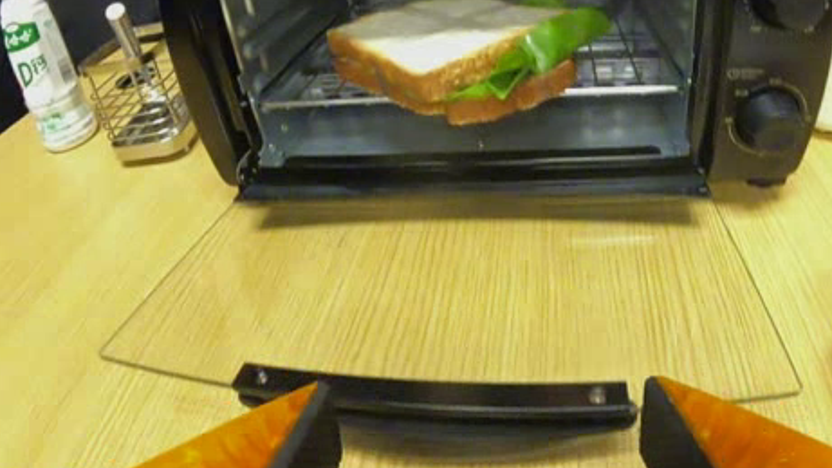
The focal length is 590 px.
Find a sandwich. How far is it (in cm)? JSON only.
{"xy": [466, 55], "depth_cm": 26.3}
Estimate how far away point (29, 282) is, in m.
0.306
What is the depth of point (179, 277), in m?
0.304
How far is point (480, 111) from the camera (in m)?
0.271
